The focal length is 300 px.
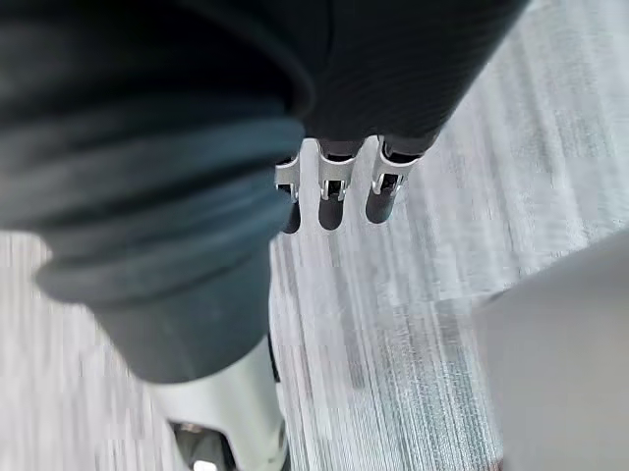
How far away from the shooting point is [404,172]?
0.151 metres

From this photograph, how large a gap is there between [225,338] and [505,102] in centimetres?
58.9

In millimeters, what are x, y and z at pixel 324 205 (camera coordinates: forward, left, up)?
(185, -11, 26)

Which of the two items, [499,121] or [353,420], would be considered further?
[353,420]

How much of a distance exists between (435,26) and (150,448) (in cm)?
119.7

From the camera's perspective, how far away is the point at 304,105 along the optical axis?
0.068 m

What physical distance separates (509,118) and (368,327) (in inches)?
16.84

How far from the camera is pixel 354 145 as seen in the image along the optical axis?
5.36 inches

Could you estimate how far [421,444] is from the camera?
1.757ft

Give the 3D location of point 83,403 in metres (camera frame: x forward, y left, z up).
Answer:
(1.131, 0.851, -0.594)

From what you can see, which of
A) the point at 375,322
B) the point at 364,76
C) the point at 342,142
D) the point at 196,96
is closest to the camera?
the point at 196,96

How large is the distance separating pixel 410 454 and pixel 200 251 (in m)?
0.652

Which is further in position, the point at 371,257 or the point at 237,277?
the point at 371,257

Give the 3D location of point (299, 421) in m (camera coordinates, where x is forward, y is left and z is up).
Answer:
(0.657, 0.018, -0.382)

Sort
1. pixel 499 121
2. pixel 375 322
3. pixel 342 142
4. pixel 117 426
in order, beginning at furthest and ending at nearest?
pixel 117 426 > pixel 375 322 > pixel 499 121 > pixel 342 142

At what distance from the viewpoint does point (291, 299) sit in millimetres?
671

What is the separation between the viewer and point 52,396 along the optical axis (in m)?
1.265

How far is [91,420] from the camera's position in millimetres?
1096

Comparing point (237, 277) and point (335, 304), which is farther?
point (335, 304)

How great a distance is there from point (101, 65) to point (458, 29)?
0.219 ft

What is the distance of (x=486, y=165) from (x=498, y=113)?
84 millimetres

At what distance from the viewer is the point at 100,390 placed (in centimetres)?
106.1

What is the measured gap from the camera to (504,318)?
0.469 metres
